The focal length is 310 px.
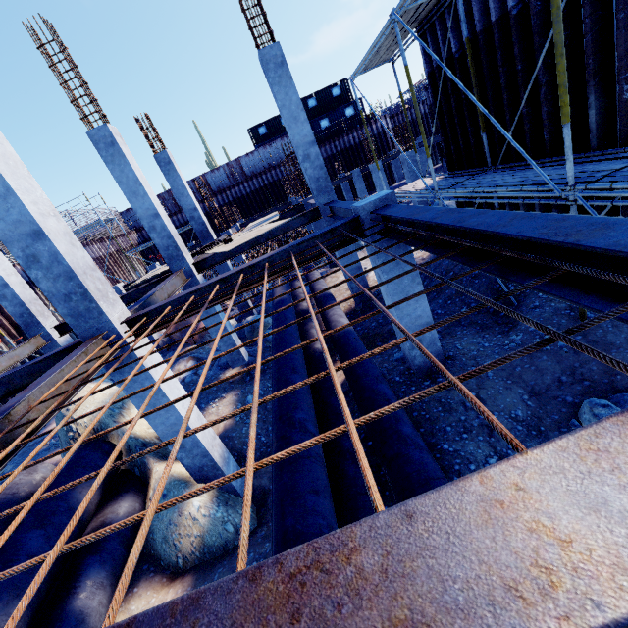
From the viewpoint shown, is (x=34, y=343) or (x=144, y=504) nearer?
(x=144, y=504)

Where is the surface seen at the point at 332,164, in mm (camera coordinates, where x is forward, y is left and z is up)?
(32000, -1850, 15250)

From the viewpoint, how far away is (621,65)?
4.75m

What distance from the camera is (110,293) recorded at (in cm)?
538

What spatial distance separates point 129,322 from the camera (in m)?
5.42

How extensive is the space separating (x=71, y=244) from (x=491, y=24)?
9347 mm

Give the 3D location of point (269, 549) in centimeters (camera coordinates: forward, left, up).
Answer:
(520, 74, -389)

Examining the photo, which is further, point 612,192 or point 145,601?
point 145,601

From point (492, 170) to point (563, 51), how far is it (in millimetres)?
4528

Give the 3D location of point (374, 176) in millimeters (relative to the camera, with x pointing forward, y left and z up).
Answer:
(19156, -3682, 8411)

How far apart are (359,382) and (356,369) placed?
40 centimetres

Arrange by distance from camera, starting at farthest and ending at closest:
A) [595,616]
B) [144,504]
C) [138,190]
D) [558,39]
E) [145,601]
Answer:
[138,190], [144,504], [145,601], [558,39], [595,616]

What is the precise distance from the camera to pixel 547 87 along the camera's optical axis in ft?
19.8

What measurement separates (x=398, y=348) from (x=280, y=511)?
214 inches

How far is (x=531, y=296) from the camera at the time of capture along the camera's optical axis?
665cm

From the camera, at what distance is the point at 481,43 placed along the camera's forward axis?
22.9 feet

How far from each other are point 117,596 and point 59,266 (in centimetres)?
514

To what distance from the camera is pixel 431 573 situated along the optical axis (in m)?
0.67

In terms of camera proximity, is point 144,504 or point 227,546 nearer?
point 227,546

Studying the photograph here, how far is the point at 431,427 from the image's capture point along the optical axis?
512 centimetres

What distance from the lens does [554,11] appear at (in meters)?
3.75

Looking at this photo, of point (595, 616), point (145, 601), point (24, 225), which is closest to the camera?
point (595, 616)

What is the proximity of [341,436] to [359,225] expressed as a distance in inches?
132
